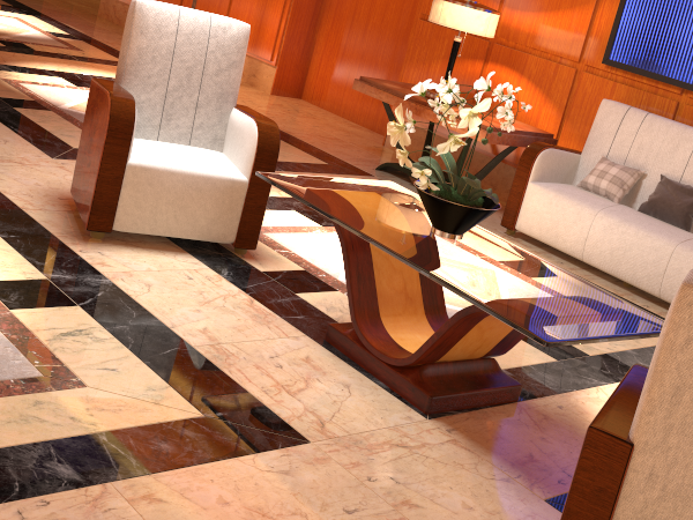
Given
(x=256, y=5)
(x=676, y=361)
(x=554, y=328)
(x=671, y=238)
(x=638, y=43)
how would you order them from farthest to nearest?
(x=256, y=5) > (x=638, y=43) > (x=671, y=238) > (x=554, y=328) > (x=676, y=361)

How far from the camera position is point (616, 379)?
4.23 m

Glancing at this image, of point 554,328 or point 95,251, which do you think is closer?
point 554,328

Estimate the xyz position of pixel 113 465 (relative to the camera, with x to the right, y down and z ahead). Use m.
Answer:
(-0.59, 0.52, 2.73)

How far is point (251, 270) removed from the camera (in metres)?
4.42

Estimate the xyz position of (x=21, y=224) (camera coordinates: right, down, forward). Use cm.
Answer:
(-132, -15, 428)

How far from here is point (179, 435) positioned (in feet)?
9.68

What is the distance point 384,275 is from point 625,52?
3.21 m

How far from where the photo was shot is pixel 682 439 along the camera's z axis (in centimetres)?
211

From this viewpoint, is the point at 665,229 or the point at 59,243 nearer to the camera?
the point at 59,243

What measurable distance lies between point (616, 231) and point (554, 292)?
234cm

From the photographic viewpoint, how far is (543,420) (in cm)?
366

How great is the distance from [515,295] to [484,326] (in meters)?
0.26

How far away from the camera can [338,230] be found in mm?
3816

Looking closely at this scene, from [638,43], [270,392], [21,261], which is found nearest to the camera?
[270,392]

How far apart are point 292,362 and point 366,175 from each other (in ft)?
11.1

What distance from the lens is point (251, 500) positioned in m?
2.72

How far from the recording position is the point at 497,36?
712cm

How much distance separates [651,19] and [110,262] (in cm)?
378

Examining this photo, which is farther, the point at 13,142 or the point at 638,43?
the point at 638,43

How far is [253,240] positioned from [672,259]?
227 cm

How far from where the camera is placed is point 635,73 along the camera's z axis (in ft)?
20.4

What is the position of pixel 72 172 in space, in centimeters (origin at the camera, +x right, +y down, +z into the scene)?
(-136, -44, 517)
